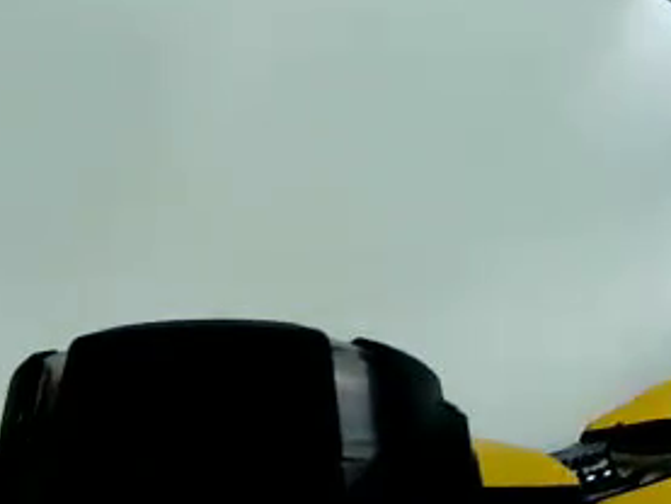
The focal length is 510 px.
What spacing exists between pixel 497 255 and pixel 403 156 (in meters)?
0.062

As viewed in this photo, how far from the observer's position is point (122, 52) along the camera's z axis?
207 millimetres

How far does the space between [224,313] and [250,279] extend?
16mm

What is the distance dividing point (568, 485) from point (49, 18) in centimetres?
27.4

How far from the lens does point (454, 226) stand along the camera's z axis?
0.216 metres

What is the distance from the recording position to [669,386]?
0.552ft

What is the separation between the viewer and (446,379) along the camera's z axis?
17.2 centimetres

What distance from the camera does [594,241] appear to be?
0.253m

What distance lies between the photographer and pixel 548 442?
17.2 cm

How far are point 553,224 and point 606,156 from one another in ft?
0.394

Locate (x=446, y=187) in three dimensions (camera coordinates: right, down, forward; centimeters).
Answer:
(5.1, -2.9, 23.0)

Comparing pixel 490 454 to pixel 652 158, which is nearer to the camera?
pixel 490 454

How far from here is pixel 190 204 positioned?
0.173 meters

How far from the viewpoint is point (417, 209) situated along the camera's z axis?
0.701 ft

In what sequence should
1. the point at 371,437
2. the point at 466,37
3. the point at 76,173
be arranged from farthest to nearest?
the point at 466,37 → the point at 76,173 → the point at 371,437

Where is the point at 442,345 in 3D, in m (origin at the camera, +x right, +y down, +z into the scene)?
(0.039, 0.033, 0.179)

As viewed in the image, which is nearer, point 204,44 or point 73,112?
point 73,112

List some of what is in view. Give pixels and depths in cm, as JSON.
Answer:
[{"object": "tape measure", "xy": [211, 464], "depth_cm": 7.1}]
